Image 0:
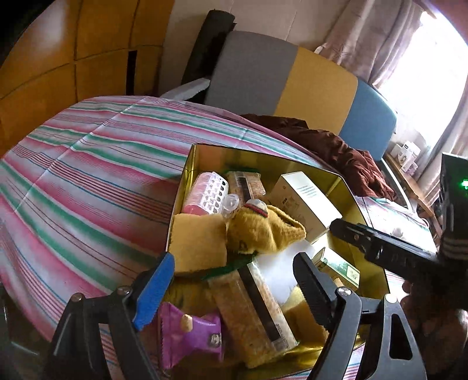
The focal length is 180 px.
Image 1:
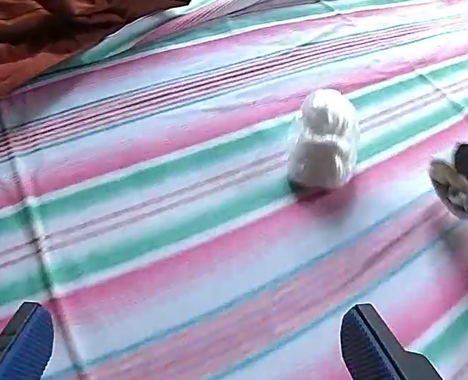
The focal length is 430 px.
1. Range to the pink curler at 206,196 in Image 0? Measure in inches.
8.3 inches.
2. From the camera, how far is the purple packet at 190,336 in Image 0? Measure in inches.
4.2 inches.
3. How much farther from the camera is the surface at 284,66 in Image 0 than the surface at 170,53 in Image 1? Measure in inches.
13.1 inches.
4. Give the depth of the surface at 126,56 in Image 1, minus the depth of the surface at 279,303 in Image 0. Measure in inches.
7.5 inches.
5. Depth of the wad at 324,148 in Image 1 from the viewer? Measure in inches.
10.3 inches.
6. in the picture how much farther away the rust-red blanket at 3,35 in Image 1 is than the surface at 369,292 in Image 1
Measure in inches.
2.5 inches.
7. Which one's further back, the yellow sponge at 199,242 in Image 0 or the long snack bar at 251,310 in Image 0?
The yellow sponge.
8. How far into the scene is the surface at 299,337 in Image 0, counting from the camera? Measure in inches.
5.8 inches.
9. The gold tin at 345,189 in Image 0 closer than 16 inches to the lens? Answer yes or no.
Yes.
